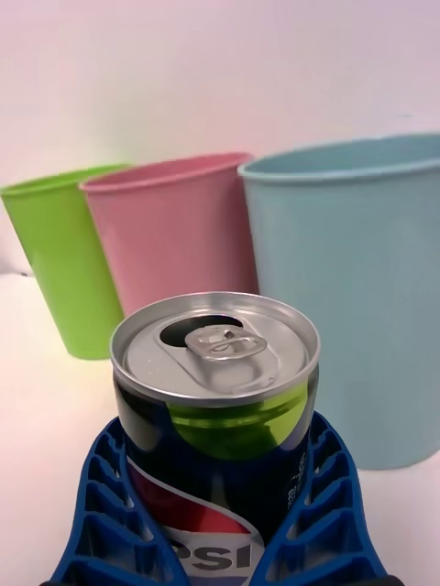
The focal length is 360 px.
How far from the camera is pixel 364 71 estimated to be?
0.984 feet

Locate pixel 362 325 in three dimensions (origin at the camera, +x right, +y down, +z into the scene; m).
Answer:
(0.092, 0.019, 0.225)

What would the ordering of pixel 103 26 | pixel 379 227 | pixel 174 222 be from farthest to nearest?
pixel 103 26 → pixel 174 222 → pixel 379 227

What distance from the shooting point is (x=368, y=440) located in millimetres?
263

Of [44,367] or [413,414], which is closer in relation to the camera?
[413,414]

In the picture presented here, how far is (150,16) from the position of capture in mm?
382

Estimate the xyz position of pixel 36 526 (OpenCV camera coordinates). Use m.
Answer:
(-0.141, 0.182, 0.279)

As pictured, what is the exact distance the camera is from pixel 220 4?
1.111ft

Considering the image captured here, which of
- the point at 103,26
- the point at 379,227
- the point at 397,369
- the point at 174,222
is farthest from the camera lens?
the point at 103,26

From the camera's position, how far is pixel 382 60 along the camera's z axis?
0.952ft

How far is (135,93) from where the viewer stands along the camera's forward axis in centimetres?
43.7

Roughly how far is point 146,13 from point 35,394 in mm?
455

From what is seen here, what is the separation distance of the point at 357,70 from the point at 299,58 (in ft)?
0.180

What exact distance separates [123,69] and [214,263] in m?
0.293

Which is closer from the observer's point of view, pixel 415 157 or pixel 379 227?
pixel 379 227

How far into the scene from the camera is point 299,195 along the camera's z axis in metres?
0.203

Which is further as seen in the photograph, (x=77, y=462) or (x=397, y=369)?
(x=77, y=462)

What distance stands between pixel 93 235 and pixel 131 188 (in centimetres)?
14.2

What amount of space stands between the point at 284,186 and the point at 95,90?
387mm

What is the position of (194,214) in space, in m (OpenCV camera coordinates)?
(-0.017, -0.066, 0.292)

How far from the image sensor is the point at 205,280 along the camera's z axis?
318 millimetres

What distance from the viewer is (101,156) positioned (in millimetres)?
515

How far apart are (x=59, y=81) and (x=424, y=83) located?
1.506 ft
